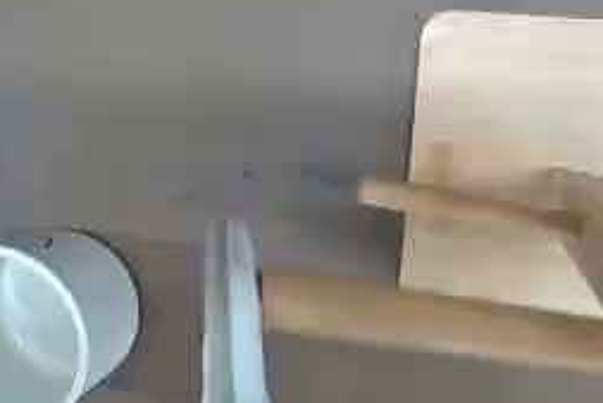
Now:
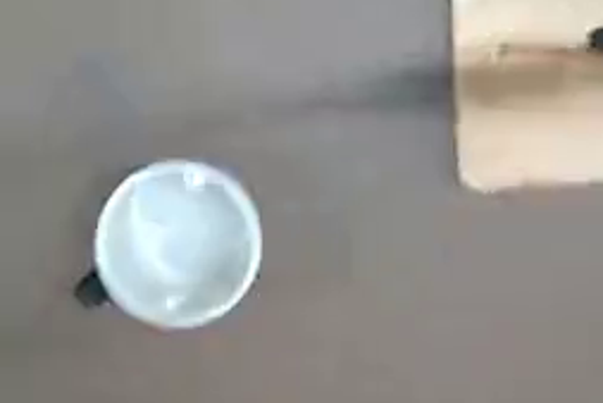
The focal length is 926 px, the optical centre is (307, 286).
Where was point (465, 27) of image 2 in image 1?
[427, 127]
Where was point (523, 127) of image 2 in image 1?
[487, 267]
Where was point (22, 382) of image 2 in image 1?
out of view
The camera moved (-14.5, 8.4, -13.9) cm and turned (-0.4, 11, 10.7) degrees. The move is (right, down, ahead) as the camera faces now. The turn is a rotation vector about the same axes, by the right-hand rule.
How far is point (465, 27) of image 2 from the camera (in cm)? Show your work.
In image 1: (427, 127)
Lens distortion: small
With the camera's turn undone = (427, 127) rotated by (0.4, -11, -10.7) degrees = (217, 118)
Parallax in x = 217 - 465 = -248 px
Pixels from centre = 217 - 307 = -90 px
Depth = (focal length × move right - pixels from centre × move ahead) / parallax = (926 × (-14.5) - (-90) × (-13.9)) / (-248) = (-13427 - 1251) / (-248) = -14678 / (-248) = 59.2 cm
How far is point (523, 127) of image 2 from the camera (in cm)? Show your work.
In image 1: (487, 267)
Lens distortion: small
With the camera's turn undone = (487, 267) rotated by (0.4, -11, -10.7) degrees = (301, 245)
Parallax in x = 301 - 523 = -222 px
Pixels from centre = 301 - 307 = -6 px
Depth = (focal length × move right - pixels from centre × move ahead) / parallax = (926 × (-14.5) - (-6) × (-13.9)) / (-222) = (-13427 - 83.4) / (-222) = -13510.4 / (-222) = 60.9 cm
